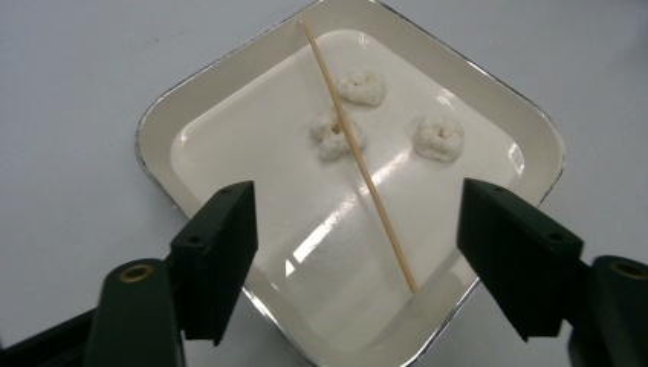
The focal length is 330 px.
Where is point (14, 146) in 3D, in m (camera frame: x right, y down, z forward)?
(-0.149, -0.018, 0.158)

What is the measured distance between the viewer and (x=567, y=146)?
169 millimetres

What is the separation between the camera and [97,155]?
0.517 feet

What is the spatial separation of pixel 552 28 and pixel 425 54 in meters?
0.099

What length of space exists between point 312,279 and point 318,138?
6.6 centimetres

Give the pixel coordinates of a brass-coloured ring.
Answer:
(138, 272)

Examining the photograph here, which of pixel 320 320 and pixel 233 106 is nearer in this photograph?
pixel 320 320

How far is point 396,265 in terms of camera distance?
5.44 inches

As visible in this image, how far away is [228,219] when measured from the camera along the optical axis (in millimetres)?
76

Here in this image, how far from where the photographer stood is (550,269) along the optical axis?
0.065 metres

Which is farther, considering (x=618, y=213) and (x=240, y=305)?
(x=618, y=213)

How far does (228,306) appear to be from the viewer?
7.6cm

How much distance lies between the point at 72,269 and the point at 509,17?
0.275 meters

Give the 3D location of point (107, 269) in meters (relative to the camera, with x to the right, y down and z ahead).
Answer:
(-0.089, 0.035, 0.135)

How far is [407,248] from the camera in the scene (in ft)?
0.464

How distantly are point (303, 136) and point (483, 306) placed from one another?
0.357 feet

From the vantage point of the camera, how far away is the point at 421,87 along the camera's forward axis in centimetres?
17.9
